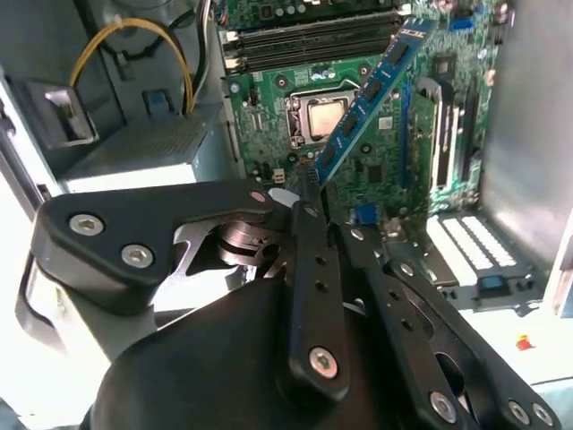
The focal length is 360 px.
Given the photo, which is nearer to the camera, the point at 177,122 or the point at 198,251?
the point at 198,251

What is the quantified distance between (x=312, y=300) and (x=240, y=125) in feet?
0.946

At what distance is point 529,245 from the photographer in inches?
12.25

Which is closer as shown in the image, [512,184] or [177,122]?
[177,122]

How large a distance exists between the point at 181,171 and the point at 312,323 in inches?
6.37

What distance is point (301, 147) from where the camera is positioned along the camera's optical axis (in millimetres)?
353

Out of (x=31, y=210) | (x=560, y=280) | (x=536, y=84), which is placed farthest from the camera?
(x=536, y=84)

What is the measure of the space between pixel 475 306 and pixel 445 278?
0.122ft

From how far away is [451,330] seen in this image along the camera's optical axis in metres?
0.100

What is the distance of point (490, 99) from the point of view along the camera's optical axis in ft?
1.099

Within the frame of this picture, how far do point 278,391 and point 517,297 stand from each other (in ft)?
0.928

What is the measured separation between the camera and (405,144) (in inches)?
13.92

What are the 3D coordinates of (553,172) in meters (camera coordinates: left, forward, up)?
(-0.205, 0.268, 0.030)

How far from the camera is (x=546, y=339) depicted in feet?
1.553

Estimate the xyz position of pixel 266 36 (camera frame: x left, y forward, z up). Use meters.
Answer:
(0.016, 0.291, 0.145)

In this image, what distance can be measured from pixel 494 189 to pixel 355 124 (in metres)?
0.267

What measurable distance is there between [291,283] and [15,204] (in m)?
0.197

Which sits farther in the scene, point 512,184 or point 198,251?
point 512,184

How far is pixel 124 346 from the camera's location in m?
0.068

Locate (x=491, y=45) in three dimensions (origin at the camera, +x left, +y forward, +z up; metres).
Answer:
(-0.181, 0.308, 0.146)

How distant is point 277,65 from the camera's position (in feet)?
1.024

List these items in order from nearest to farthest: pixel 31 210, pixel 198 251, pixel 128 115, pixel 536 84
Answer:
pixel 198 251 → pixel 31 210 → pixel 536 84 → pixel 128 115

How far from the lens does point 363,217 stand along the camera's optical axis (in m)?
0.382
